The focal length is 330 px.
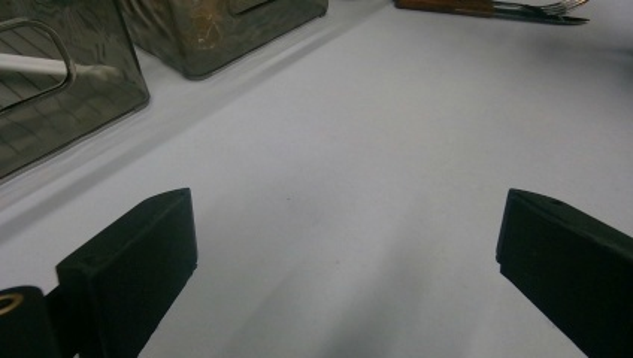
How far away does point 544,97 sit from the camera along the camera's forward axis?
24.4cm

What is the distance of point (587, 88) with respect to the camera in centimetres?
25.7

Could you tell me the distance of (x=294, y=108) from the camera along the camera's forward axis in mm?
207

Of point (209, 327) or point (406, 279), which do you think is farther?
point (406, 279)

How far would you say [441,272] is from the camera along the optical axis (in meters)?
0.148

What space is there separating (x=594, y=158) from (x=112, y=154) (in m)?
0.289

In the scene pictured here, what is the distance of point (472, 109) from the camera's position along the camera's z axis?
0.740 ft

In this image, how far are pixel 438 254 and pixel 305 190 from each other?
72 mm

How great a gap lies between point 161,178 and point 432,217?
139 mm

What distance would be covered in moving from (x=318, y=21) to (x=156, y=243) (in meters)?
0.261

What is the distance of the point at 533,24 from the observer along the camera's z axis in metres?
0.320

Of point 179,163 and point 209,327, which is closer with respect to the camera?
point 209,327

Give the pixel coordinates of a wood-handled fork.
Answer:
[484,8]

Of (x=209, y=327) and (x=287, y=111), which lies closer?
(x=209, y=327)

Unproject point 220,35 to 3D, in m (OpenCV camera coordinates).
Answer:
(-0.061, -0.091, 0.204)

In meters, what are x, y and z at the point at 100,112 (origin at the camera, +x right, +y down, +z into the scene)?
(-0.116, -0.036, 0.172)

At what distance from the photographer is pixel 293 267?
142 mm

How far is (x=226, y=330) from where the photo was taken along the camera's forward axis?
124mm
